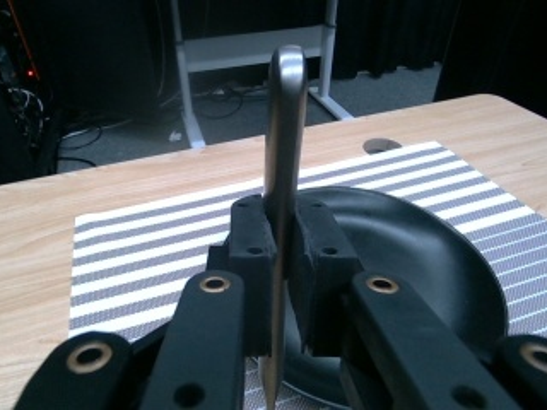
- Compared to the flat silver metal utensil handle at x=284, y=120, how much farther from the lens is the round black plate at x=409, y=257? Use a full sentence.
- Seen from the camera, the round black plate at x=409, y=257 lies further off than the flat silver metal utensil handle at x=284, y=120 by about 24.2 cm.
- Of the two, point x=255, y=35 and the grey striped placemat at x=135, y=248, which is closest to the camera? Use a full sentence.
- From the camera's viewpoint, the closer of point x=255, y=35 and the grey striped placemat at x=135, y=248 is the grey striped placemat at x=135, y=248.
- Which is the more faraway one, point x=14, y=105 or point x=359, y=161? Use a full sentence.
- Comparing point x=14, y=105 with point x=359, y=161, the object at greater depth is point x=14, y=105.
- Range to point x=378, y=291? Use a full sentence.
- The distance from the camera to point x=378, y=291 comes out to 7.3 cm.
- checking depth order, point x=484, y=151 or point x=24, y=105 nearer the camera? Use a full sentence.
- Between point x=24, y=105 and point x=484, y=151, the nearer to the camera turns out to be point x=484, y=151.
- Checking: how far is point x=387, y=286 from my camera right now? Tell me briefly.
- Point x=387, y=286 appears at a camera distance of 7.6 cm.
